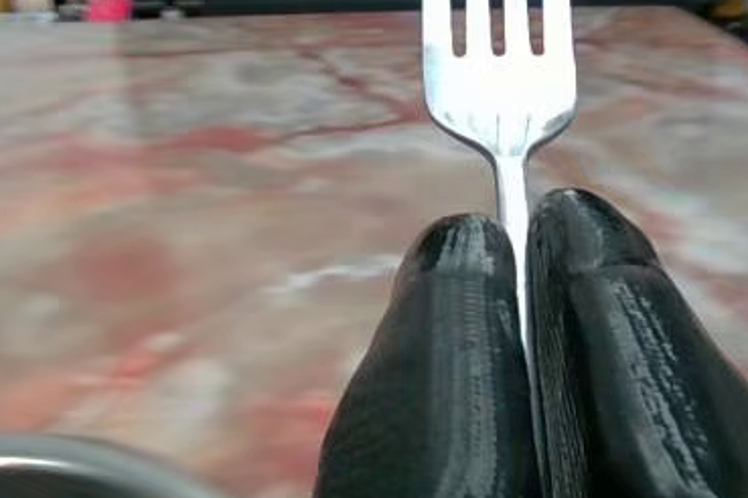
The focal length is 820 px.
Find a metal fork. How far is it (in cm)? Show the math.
Location: (503, 102)
Edge pixels: (429, 107), (575, 100)
Apparent span = sqrt((575 - 429)^2 + (107 - 100)^2) = 146 px
True span: about 2.3 cm
Distance from the camera = focal length * true span / apparent span = 820 * 2.3 / 146 = 12.9 cm
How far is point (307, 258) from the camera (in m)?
0.373
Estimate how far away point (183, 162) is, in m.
0.481
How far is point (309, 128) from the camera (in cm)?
53.3
